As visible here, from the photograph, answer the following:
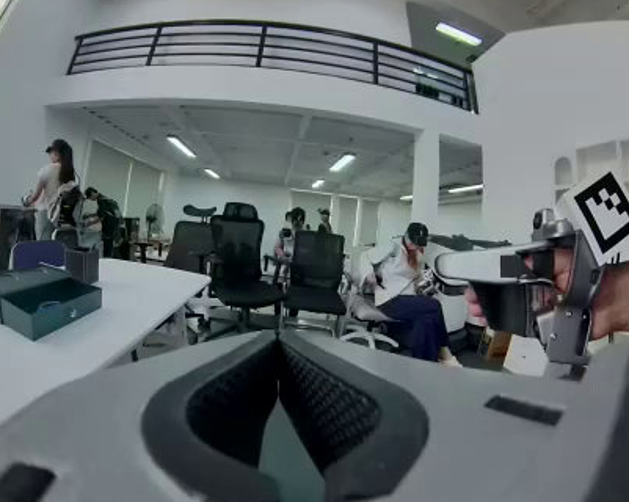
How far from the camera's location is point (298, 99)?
7.887 ft

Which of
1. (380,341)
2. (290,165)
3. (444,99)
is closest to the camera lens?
(380,341)

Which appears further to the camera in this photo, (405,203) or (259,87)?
(405,203)

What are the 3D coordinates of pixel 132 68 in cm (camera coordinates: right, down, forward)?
(-235.3, -238.4, 196.4)

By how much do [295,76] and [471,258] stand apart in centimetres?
300.5

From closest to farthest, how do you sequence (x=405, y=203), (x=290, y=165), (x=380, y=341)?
(x=380, y=341) < (x=290, y=165) < (x=405, y=203)

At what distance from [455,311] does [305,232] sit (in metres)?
1.651

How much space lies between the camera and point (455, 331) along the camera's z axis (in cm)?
217.7

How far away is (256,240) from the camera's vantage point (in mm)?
2146

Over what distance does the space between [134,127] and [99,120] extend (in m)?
0.739

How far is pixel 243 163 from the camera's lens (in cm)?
567.2

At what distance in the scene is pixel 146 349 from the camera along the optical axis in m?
1.560

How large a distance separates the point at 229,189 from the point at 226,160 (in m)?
0.872

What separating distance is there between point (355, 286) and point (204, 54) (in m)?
3.426

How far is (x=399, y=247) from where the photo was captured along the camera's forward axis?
2.188 metres

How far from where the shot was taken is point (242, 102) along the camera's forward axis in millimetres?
2352

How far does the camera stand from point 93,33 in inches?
68.35

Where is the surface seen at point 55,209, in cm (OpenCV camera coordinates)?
(-237.2, -29.3, 138.8)

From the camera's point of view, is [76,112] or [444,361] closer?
[444,361]

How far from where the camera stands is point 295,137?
3.928 meters

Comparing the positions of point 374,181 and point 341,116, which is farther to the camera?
point 374,181

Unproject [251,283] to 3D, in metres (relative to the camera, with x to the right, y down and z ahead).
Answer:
(-0.555, 0.298, 2.079)

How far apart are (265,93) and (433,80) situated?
8.398 feet
